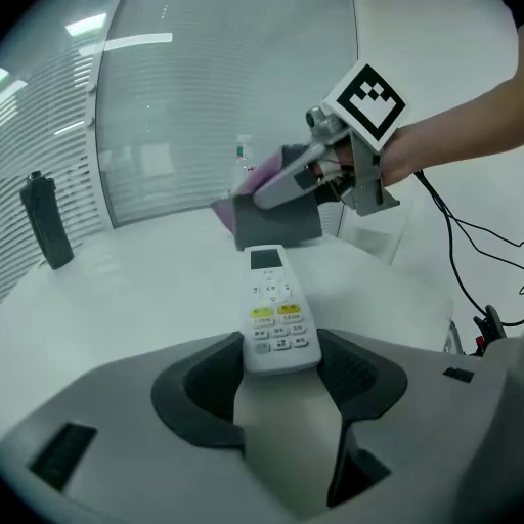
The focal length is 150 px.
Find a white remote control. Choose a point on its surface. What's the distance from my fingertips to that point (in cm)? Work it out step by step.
Where the fingertips would meet: at (289, 331), depth ~ 11.0 cm
White remote control: at (280, 341), depth ~ 8.6 cm
Forward = object depth - fingertip depth = 8.6 - 11.0 = -2.4 cm
Right of the fingertips ~ -0.7 cm
Down from the fingertips ~ -0.5 cm
Total distance = sqrt(forward**2 + right**2 + down**2) = sqrt((-2.4)**2 + (-0.7)**2 + (-0.5)**2) = 2.5 cm
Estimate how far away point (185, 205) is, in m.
0.452
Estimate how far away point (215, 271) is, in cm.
18.3
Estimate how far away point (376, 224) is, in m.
0.674
